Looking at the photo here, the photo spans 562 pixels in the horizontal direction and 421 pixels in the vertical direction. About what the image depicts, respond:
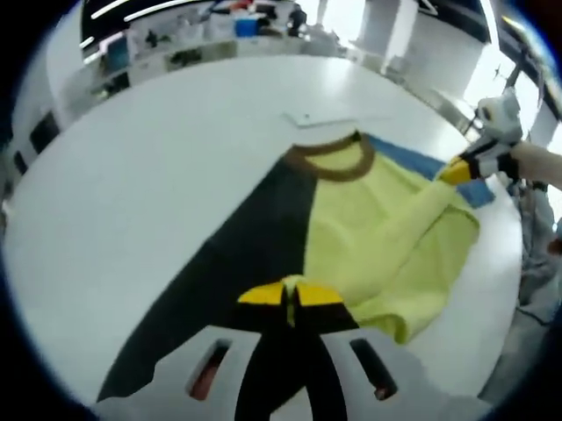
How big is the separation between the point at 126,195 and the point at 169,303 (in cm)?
15.0

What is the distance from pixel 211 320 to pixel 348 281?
0.375 ft

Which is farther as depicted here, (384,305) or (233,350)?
(384,305)

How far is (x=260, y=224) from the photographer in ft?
0.559

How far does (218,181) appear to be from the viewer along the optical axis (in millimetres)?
197

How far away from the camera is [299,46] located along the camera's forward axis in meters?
1.627

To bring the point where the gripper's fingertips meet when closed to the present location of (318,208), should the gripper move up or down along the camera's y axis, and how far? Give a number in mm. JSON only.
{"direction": "up", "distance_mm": 48}

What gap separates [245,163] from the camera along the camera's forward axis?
216mm

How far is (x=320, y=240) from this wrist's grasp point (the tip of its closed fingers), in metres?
0.056

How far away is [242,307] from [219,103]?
352 millimetres

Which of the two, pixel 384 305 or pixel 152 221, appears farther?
pixel 152 221

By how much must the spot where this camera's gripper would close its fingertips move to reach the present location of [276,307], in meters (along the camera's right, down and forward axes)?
(-0.003, -0.001, -0.042)

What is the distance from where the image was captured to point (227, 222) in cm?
16.8

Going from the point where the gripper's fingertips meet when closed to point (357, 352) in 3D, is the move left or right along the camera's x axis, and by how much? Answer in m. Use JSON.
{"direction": "right", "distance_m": 0.030}

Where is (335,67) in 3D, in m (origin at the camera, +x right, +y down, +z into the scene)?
(0.196, -0.576, 0.600)

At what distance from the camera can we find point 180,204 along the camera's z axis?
17.4 centimetres

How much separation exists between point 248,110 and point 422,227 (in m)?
0.316

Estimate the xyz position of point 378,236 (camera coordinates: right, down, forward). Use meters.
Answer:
(0.089, 0.030, 0.167)

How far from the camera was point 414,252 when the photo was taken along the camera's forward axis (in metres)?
0.164

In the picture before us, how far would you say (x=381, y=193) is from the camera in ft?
0.675

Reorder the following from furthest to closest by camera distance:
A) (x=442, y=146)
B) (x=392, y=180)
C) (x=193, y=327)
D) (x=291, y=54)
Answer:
(x=291, y=54)
(x=442, y=146)
(x=392, y=180)
(x=193, y=327)

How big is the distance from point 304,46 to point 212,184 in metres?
2.444

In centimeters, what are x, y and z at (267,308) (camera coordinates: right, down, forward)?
(-1.0, 5.0, 8.1)

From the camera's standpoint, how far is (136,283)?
120 mm

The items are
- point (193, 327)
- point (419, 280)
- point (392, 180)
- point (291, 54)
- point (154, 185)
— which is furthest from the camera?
point (291, 54)

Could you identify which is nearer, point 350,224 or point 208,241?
point 208,241

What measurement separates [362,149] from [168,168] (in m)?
0.269
